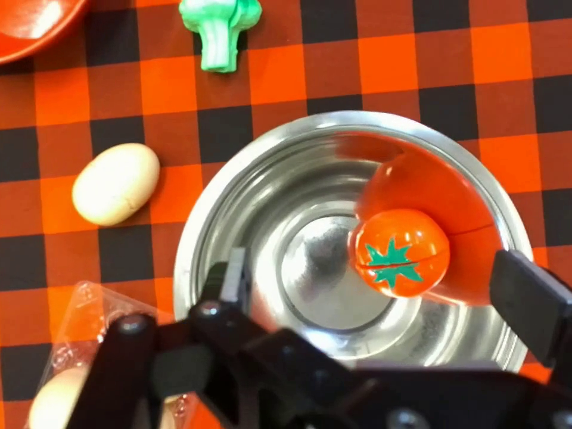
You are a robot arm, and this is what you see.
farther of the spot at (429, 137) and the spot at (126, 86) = spot at (126, 86)
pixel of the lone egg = (115, 184)
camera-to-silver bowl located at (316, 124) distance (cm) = 24.5
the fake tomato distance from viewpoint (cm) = 26.8
